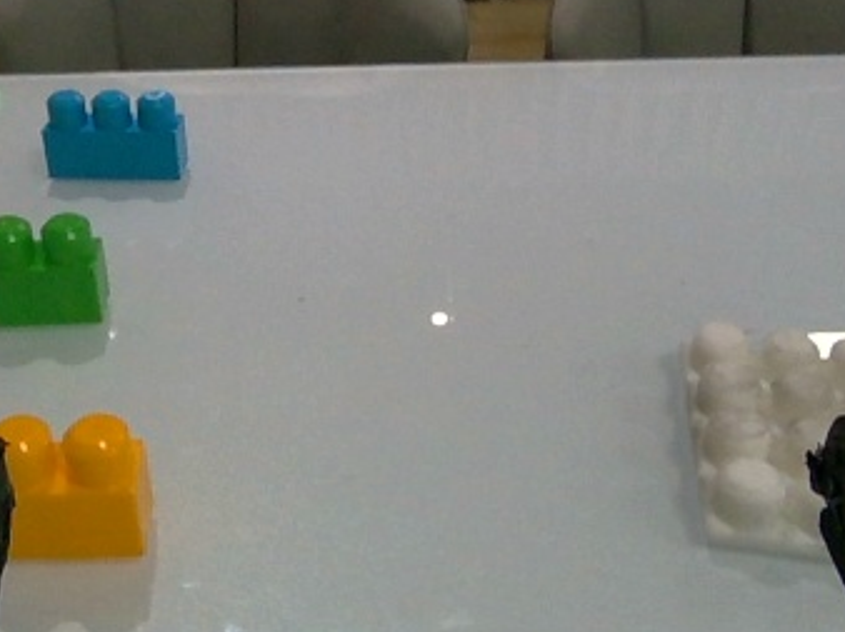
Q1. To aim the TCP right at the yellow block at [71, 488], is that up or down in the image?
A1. down

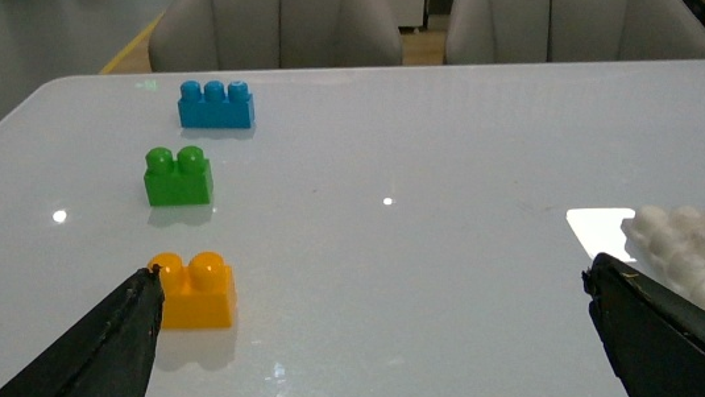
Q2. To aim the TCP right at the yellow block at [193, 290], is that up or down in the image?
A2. down

